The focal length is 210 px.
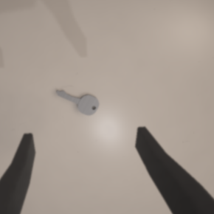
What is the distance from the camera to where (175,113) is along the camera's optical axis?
9.21 inches

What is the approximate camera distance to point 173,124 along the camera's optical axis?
0.785ft

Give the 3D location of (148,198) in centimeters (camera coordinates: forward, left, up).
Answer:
(28.0, -6.4, -13.2)

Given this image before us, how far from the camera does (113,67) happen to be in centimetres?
19.5

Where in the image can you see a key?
[82,102]

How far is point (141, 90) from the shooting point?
0.695 feet

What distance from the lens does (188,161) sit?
0.272 metres

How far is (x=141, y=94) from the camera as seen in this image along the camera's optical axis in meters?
0.213

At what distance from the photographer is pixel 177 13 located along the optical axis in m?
0.191

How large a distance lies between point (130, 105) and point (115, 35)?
2.85 inches

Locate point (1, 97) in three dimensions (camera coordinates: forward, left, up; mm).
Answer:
(176, 99, 10)

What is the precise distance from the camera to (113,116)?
0.703 ft
